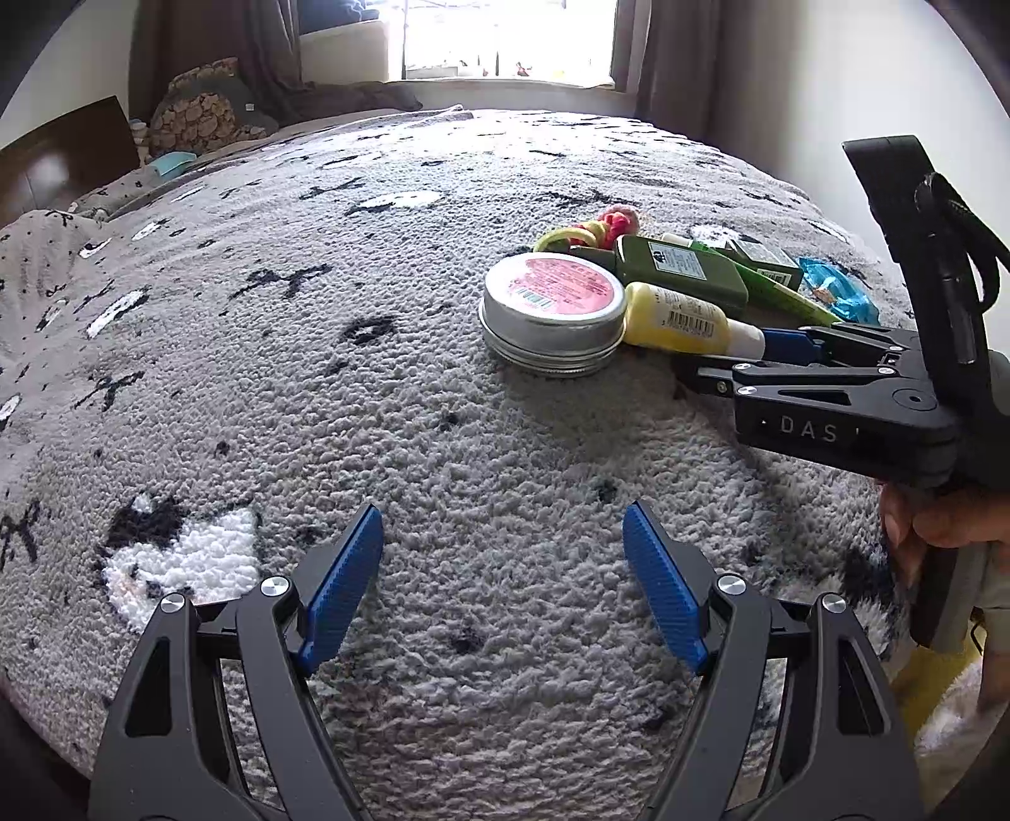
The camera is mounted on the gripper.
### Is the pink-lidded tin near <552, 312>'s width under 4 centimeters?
No.

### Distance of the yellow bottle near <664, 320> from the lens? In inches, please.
6.4 inches.

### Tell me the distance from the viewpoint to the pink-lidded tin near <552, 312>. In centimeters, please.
15.1 centimeters.

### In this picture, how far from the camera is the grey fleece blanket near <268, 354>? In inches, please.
6.8 inches.

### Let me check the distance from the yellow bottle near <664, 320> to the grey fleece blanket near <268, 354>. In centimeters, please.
19.5 centimeters.

